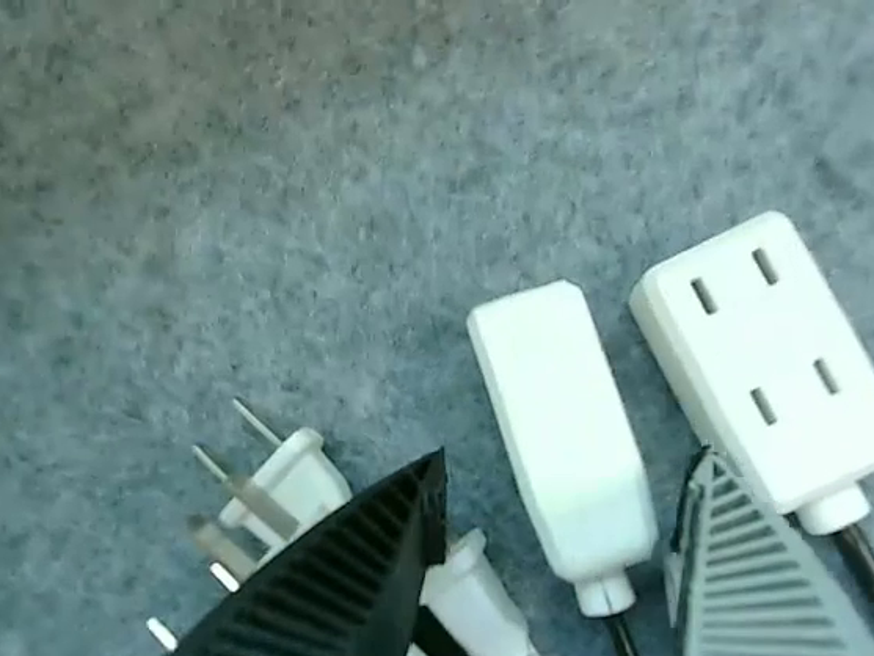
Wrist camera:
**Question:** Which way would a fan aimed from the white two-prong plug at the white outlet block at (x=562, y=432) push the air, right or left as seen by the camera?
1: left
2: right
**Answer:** 2

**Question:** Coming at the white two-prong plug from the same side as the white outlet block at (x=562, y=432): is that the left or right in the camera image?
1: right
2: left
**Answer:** 1

